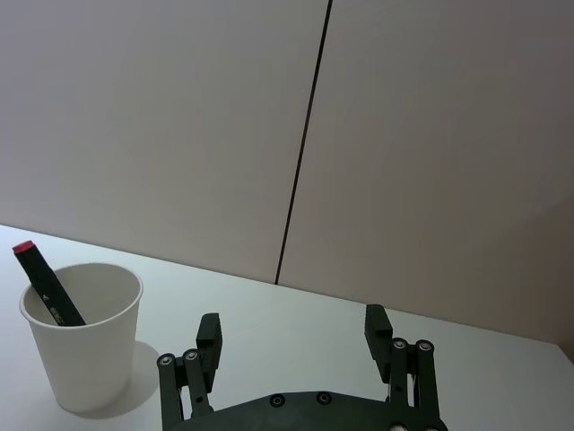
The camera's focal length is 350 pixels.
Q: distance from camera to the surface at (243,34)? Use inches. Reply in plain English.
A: 15.5in from the camera.
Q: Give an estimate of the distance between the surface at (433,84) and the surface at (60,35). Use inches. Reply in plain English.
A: That's roughly 17.5in.
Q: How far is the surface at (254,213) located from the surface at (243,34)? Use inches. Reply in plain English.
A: 8.7in
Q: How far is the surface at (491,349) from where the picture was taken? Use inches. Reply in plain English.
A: The surface at (491,349) sits about 18.8in away.
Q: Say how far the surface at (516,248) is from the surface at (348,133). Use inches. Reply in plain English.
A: It comes to 10.4in.
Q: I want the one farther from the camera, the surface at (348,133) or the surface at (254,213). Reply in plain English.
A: The farther one is the surface at (254,213).
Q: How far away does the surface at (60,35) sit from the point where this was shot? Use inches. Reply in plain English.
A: It's about 16.7in away.
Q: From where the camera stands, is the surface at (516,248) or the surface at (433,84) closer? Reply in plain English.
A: That would be the surface at (433,84).
